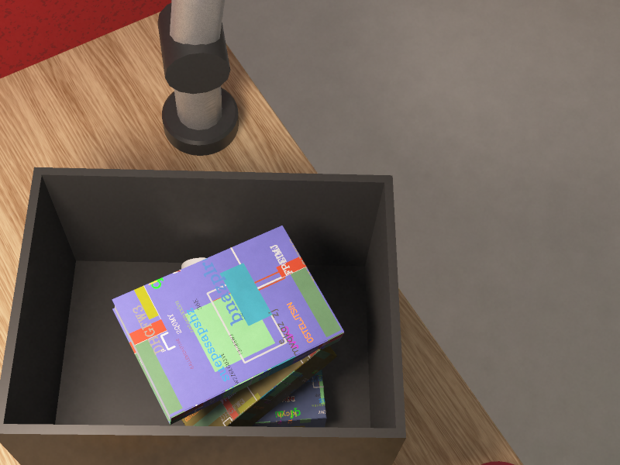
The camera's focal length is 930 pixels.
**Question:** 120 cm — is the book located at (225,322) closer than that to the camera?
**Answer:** yes

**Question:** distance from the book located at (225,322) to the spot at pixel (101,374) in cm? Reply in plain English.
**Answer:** Straight-line distance, the book located at (225,322) to the spot at pixel (101,374): 24.4 cm.

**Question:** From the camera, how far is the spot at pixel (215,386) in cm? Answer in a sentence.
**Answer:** The spot at pixel (215,386) lies at roughly 95.6 cm from the camera.

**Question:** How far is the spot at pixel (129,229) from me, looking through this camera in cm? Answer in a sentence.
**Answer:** From where the picture was taken, the spot at pixel (129,229) is about 113.8 cm away.

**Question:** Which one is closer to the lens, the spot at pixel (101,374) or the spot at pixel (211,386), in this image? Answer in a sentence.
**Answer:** From the camera's viewpoint, the closer of the spot at pixel (101,374) and the spot at pixel (211,386) is the spot at pixel (211,386).

